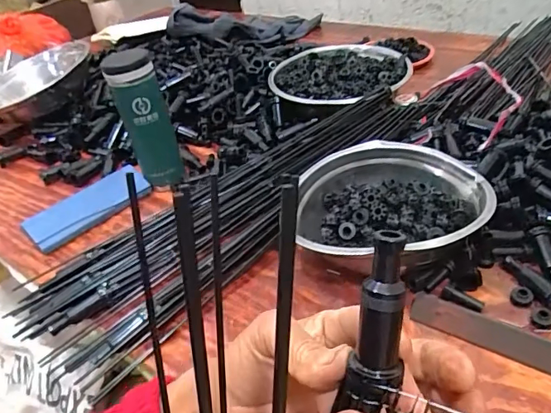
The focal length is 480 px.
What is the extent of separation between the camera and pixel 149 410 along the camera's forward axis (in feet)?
0.95

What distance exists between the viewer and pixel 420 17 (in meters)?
1.88

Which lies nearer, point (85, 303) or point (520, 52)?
point (85, 303)

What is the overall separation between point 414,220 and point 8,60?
98.1 centimetres

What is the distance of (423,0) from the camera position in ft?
5.97

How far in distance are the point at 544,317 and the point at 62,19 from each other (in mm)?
1450

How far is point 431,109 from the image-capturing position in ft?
2.36

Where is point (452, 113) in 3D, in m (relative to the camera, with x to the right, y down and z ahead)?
(0.251, -0.132, 0.679)

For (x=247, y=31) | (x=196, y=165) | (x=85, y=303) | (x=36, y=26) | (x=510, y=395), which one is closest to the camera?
(x=510, y=395)

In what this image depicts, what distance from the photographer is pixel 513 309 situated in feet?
1.45

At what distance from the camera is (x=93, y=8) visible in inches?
53.01

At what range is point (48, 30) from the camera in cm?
135.4

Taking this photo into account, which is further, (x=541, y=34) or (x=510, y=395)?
(x=541, y=34)

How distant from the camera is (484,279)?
1.549ft

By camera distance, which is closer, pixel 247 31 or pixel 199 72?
pixel 199 72

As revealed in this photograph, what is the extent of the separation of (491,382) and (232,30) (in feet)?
2.71

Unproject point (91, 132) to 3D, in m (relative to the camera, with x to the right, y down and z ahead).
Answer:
(-0.316, -0.127, 0.836)

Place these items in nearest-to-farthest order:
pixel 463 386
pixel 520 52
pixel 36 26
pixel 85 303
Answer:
pixel 463 386 < pixel 85 303 < pixel 520 52 < pixel 36 26

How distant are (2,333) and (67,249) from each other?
1.300 ft

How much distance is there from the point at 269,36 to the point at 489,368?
908mm

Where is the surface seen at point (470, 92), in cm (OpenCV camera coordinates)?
(29.7, -17.4, 72.6)

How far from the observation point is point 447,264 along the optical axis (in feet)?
1.56

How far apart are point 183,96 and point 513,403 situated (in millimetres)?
656
